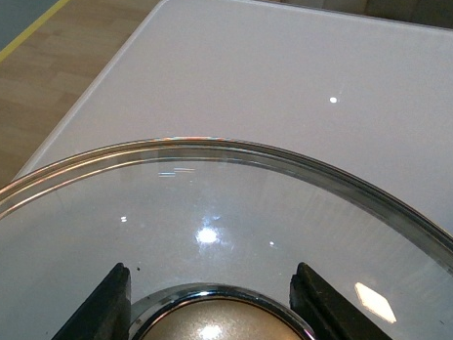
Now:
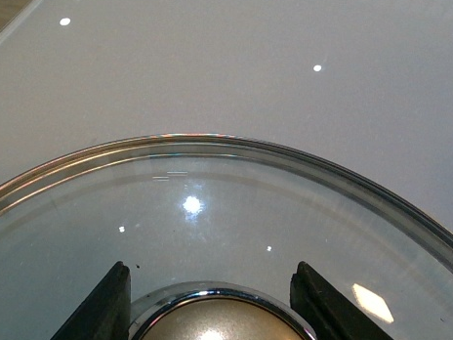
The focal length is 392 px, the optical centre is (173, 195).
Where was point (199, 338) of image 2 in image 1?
moved
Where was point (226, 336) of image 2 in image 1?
moved
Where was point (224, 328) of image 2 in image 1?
moved
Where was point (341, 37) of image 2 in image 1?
[305, 142]
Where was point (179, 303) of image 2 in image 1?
moved
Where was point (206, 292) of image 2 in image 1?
moved
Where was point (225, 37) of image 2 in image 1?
hidden
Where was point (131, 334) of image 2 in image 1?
on the gripper
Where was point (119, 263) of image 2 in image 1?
on the gripper
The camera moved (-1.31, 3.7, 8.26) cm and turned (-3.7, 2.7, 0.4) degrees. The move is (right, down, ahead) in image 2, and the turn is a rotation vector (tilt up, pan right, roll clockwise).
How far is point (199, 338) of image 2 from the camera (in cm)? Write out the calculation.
In image 1: it moved, so can't triangulate
Estimated depth ≈ 7.6 cm
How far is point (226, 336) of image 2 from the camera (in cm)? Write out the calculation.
In image 1: it moved, so can't triangulate
Estimated depth ≈ 7.6 cm
